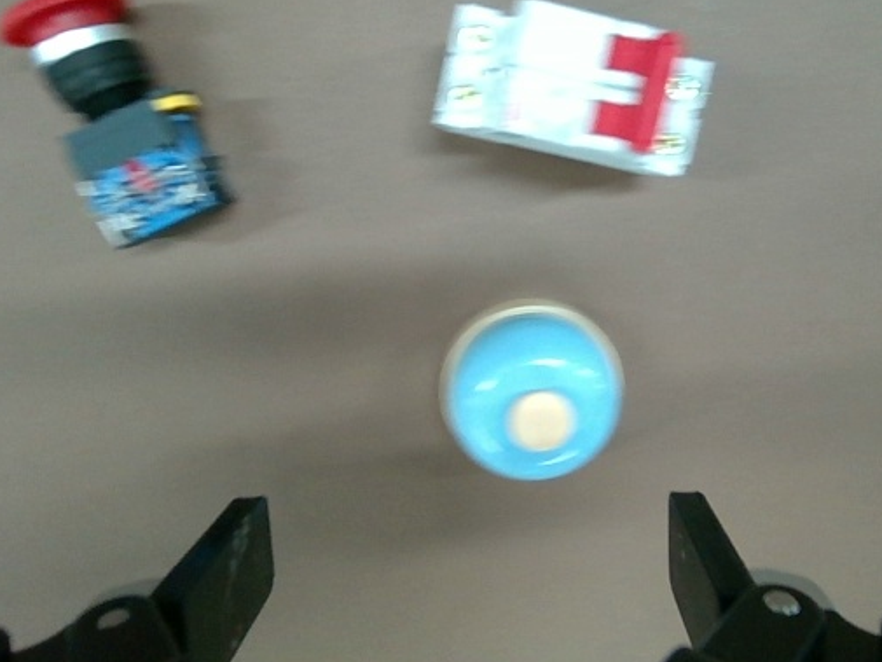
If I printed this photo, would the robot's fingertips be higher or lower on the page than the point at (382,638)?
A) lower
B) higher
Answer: B) higher
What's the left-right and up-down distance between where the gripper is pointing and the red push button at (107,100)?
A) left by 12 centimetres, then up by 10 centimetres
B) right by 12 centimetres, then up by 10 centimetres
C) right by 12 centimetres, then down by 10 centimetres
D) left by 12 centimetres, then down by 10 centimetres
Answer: A) left by 12 centimetres, then up by 10 centimetres
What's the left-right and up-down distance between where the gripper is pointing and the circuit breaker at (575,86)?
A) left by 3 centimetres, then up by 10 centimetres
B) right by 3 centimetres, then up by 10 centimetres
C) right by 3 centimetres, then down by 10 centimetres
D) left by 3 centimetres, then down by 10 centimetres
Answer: B) right by 3 centimetres, then up by 10 centimetres
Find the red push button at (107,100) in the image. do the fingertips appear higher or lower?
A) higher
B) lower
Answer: B) lower
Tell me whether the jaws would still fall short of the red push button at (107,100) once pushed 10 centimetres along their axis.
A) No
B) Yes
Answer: A) No
